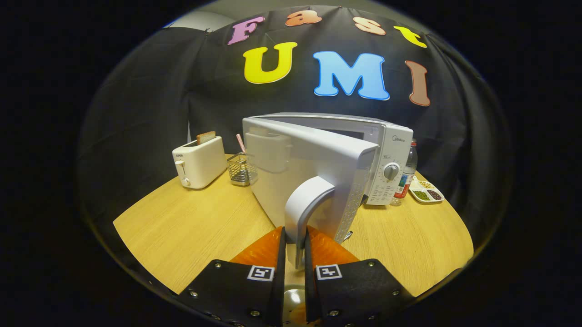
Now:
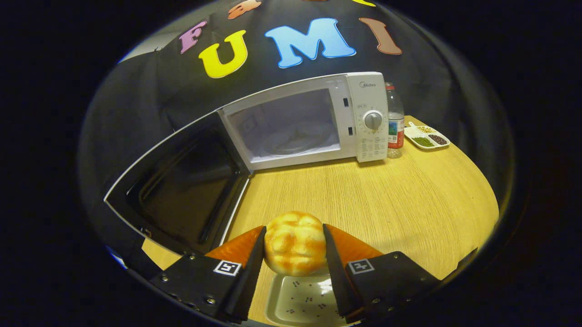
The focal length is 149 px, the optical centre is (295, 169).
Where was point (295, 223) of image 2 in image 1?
hidden
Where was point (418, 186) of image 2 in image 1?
[410, 231]
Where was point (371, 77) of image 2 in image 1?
[403, 133]
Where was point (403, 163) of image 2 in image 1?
[401, 211]
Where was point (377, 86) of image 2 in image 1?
[405, 141]
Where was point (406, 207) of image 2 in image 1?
[397, 247]
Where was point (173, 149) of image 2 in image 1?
moved
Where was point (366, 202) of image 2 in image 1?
[365, 239]
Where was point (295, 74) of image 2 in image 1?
[326, 105]
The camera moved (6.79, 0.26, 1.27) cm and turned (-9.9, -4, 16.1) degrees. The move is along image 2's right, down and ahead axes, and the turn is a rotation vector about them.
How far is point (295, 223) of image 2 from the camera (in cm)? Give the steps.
In image 1: hidden, so can't triangulate
Estimated depth ≈ 12.7 cm
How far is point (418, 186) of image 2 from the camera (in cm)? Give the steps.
In image 1: (410, 231)
Lens distortion: too large to triangulate
Estimated depth ≈ 23.2 cm
